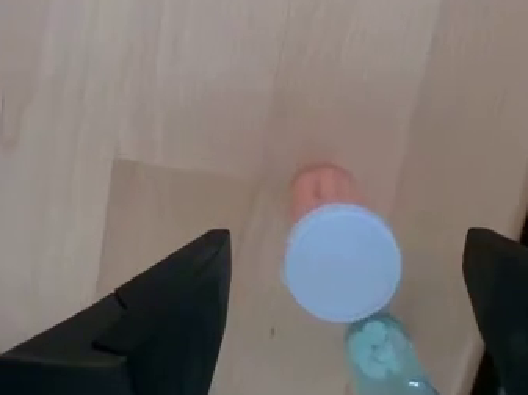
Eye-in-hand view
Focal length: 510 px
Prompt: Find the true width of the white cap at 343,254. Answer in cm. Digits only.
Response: 2.5

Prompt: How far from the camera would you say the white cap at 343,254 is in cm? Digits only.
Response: 10.9

